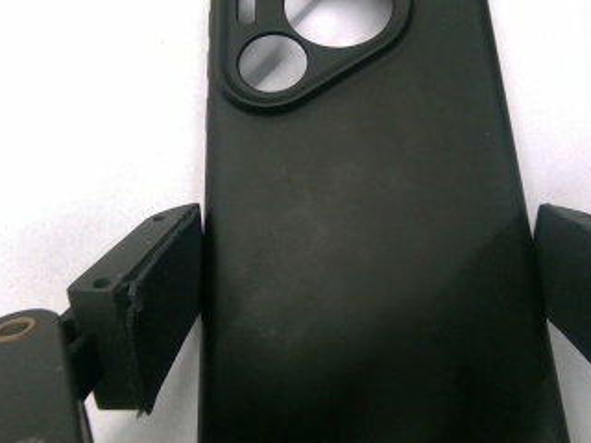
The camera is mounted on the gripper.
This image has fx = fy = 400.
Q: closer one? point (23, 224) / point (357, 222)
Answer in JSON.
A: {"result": "point (357, 222)"}
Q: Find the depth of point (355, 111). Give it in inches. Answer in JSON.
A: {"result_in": 3.6}
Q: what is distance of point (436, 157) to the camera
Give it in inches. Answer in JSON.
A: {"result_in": 3.4}
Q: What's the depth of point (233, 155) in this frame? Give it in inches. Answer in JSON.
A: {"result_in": 3.6}
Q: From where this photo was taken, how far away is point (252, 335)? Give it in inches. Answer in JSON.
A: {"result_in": 3.3}
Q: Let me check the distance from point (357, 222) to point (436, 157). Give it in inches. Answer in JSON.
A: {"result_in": 0.9}
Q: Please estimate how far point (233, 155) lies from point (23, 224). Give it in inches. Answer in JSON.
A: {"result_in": 2.5}
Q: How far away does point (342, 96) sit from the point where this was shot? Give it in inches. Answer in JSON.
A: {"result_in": 3.6}
